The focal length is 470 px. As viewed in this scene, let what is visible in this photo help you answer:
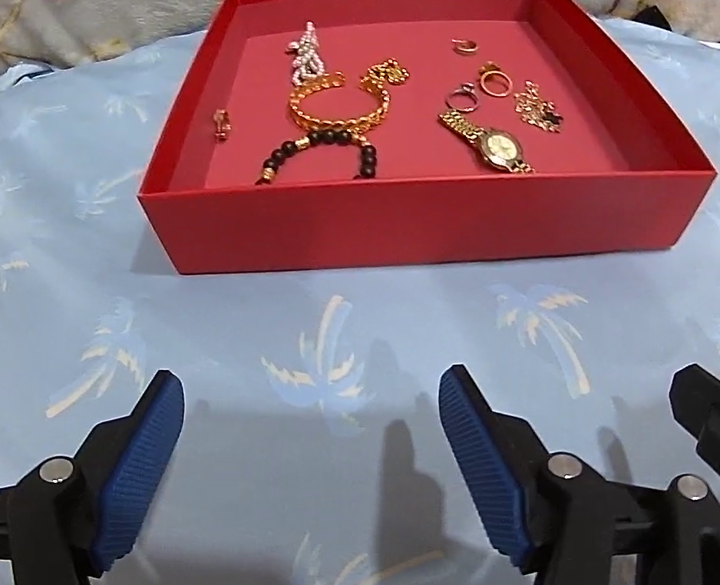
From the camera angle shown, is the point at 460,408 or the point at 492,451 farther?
the point at 460,408

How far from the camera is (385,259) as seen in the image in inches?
7.52

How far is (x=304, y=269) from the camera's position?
0.644 ft

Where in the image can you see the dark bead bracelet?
(320, 150)

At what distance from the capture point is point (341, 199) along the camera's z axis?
0.16m

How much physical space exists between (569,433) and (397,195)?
0.10 meters

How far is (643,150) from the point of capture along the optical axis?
0.21 m

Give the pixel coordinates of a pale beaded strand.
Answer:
[306, 54]

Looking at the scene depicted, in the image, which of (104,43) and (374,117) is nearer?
(374,117)

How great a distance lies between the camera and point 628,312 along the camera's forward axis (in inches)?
6.97

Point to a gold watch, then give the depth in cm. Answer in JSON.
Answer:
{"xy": [493, 143], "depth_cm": 22.5}

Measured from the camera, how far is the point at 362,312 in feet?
0.60

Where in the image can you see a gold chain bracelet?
(339, 108)

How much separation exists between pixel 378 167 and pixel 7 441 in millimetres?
210

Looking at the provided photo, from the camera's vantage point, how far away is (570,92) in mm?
267

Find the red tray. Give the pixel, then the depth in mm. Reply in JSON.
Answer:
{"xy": [424, 227], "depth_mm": 176}

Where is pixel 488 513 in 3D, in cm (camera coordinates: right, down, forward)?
(2.7, 4.5, 8.6)

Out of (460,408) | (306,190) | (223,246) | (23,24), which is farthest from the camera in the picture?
(23,24)

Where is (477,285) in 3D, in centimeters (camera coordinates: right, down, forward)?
(4.8, -0.2, 18.9)

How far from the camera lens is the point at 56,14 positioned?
0.34 m

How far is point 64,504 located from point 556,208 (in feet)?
0.58

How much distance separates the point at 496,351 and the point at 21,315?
8.06 inches
